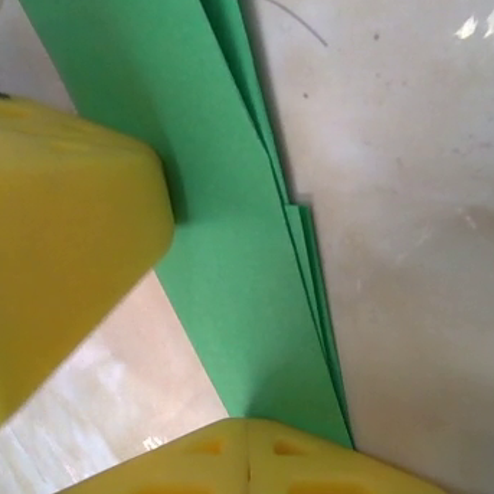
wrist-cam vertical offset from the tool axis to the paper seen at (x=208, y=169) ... up: 4.7 centimetres
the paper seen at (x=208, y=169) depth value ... 7.7 centimetres
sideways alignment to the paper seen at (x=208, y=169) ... left: 0.6 centimetres
